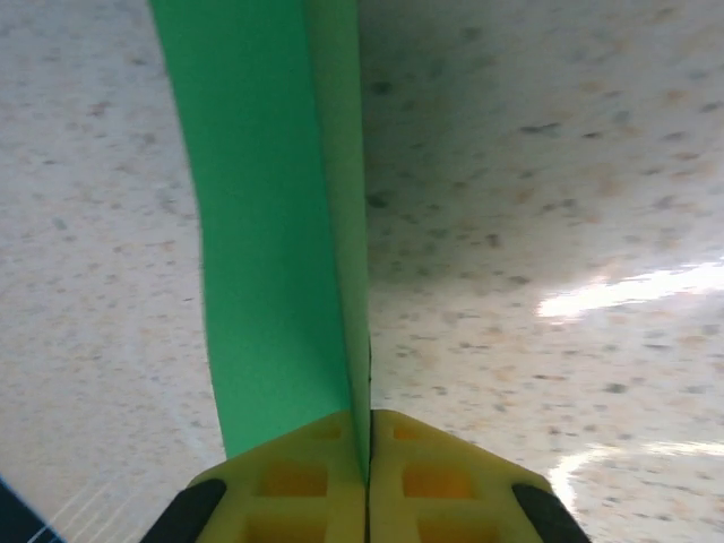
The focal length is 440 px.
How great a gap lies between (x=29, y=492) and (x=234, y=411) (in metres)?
0.39

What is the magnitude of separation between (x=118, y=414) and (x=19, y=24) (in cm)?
19.2

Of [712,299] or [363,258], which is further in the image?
[363,258]

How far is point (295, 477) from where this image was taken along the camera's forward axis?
70 millimetres

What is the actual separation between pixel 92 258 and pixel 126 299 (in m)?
0.02

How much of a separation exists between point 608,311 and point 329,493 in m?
0.07

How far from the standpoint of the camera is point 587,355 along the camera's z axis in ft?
0.35

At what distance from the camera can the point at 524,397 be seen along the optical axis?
4.74 inches

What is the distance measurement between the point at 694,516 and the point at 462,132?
0.12 meters

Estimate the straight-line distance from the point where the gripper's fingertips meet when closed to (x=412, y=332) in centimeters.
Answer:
3.8

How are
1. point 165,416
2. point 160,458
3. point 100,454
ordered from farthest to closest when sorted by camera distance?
point 100,454 > point 160,458 > point 165,416

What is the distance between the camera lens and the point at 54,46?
4.99 inches

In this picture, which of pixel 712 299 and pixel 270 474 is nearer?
pixel 270 474

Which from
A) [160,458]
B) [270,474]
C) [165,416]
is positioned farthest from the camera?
[160,458]

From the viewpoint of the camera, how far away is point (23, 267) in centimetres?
20.1

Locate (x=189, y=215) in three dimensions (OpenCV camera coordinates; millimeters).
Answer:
(-54, -17, 139)

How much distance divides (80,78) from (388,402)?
13.6 cm

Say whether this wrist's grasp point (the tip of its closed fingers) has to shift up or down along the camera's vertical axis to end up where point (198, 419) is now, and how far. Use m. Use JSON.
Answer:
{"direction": "down", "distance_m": 0.035}

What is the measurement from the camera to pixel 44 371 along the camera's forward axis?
25.3 centimetres

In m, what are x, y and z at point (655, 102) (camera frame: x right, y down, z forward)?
(0.052, -0.030, 0.076)

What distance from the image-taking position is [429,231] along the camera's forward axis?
10.7cm

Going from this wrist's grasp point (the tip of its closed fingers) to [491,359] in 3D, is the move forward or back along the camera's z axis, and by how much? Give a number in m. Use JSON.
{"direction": "forward", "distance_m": 0.025}

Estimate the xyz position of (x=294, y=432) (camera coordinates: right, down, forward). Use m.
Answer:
(-0.012, 0.029, 0.078)

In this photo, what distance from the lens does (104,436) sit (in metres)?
0.27

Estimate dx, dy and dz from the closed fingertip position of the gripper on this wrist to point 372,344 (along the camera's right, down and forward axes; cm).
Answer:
(0.2, -1.2, 4.1)

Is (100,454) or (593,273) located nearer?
(593,273)

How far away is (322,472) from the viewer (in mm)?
68
